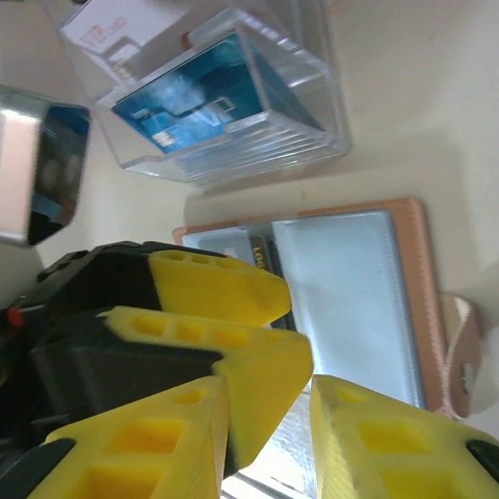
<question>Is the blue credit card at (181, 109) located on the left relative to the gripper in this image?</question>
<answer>Yes.</answer>
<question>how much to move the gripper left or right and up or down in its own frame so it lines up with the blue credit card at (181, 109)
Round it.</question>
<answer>Move 2 in to the left and 2 in up.</answer>
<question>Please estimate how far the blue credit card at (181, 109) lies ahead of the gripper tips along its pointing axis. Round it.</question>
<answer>Around 5 in to go.</answer>
